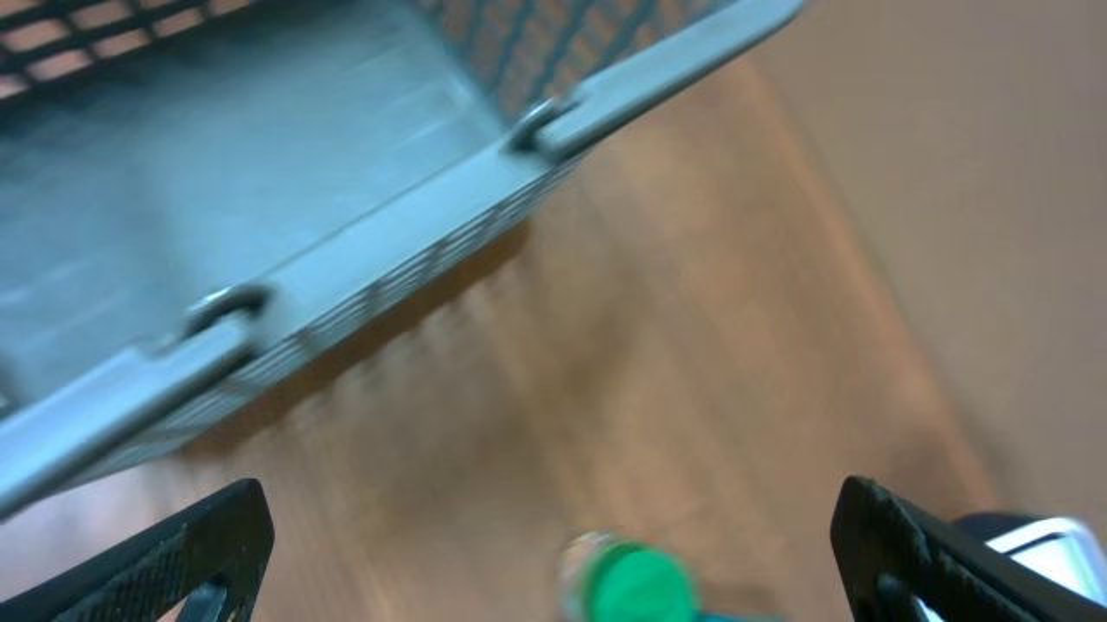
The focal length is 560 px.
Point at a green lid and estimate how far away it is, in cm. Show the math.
Location: (644, 588)
Edges: (590, 583), (692, 583)
Size in pixels = 692 − 590 = 102 px
Physical size ≈ 6.4 cm
Depth = focal length × physical size ÷ size in pixels = 560 × 6.4 ÷ 102 = 35.1 cm
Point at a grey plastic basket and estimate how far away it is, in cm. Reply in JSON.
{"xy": [270, 152], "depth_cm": 38.4}
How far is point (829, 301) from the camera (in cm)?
53.6
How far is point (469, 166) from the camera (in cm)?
16.0
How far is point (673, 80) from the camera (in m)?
0.178
